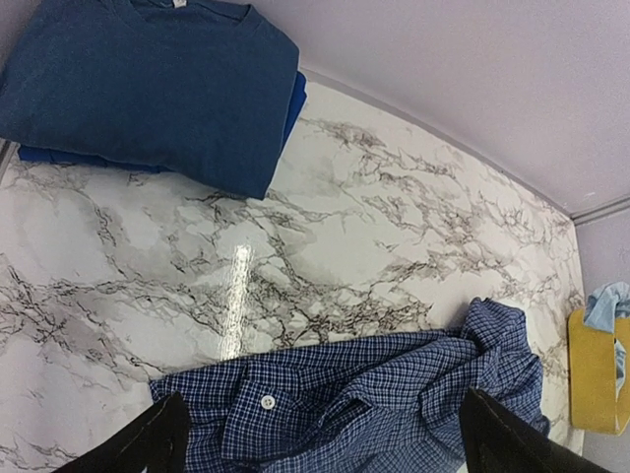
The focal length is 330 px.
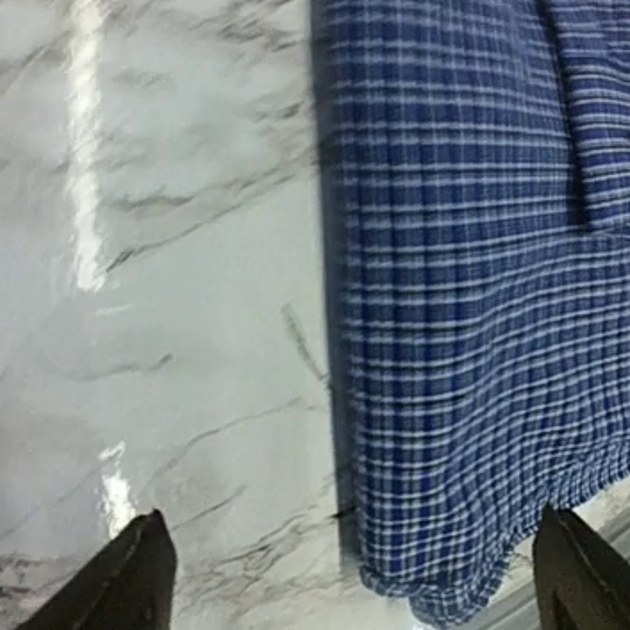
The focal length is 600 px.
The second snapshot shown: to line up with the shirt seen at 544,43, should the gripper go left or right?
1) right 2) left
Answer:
1
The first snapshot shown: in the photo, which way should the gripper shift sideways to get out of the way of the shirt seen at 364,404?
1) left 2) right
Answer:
1
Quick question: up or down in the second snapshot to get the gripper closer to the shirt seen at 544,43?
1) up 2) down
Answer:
1
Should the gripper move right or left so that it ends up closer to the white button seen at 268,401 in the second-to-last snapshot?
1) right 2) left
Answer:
2
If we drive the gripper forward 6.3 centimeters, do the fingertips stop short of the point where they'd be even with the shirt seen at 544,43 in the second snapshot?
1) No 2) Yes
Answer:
2
